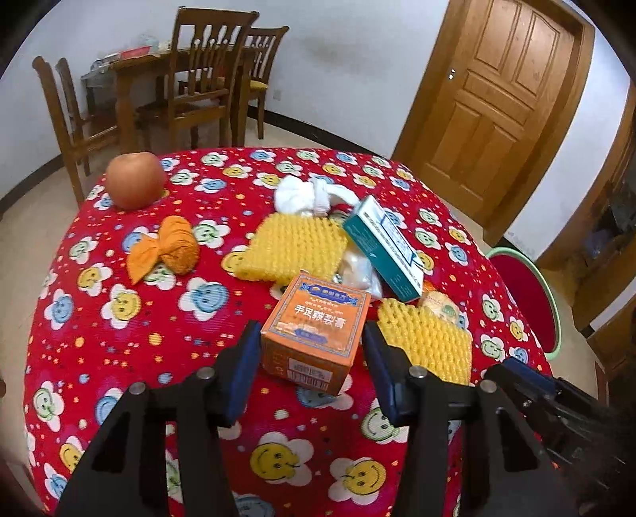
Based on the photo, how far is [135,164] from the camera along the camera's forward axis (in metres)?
0.193

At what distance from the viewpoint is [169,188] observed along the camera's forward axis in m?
0.253

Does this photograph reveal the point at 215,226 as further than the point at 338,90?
No

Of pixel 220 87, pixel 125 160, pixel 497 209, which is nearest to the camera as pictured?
pixel 125 160

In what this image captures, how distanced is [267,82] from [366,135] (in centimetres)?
80.8

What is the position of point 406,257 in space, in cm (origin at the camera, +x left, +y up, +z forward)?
(-7.9, 0.5, 20.1)

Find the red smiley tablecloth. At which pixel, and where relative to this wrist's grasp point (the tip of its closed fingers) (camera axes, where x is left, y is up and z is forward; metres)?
(119, 338), offset (0.143, -0.021, 0.000)

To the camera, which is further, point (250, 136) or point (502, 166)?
point (250, 136)

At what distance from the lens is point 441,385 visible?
2.60 inches

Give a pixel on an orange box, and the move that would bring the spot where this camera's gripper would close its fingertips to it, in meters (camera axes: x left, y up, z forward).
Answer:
[314,330], offset (0.000, 0.004, -0.020)

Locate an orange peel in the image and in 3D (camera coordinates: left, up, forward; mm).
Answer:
(167,247), at (117, 13, 168)

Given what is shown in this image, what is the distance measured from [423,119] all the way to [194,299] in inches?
70.25

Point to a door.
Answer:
(497, 100)

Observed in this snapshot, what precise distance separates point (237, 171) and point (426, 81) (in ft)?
4.955

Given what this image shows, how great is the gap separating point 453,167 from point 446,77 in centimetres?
68.5

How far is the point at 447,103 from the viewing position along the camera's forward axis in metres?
1.244

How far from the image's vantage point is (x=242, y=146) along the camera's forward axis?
137.2 cm

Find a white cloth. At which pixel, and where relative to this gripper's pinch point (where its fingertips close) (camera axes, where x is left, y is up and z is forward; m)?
[306,195], offset (0.008, 0.101, 0.102)

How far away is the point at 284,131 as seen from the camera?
73.93 inches

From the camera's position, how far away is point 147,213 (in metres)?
0.216

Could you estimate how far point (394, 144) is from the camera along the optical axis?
1507 mm

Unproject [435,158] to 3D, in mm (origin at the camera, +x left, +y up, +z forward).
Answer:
(-893, 779, 1537)

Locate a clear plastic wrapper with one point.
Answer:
(360, 271)
